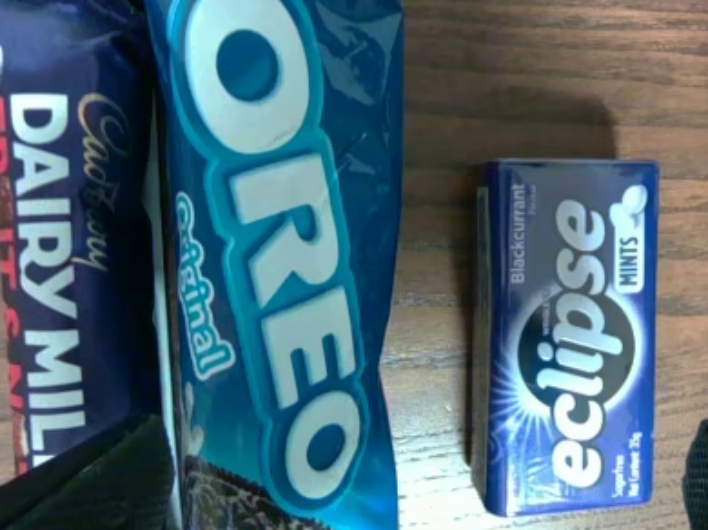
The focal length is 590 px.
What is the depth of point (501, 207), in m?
0.122
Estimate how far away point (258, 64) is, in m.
0.096
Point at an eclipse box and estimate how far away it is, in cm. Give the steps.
Pixel: (567, 211)
Opposite edges: (561, 510), (567, 160)
Span in pixels = √((567 − 561)² + (510 − 160)²) = 350 px
Actual span ≈ 7.5 cm
Depth = focal length × actual span ÷ span in pixels = 590 × 7.5 ÷ 350 = 12.6 cm
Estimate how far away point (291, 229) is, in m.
0.097
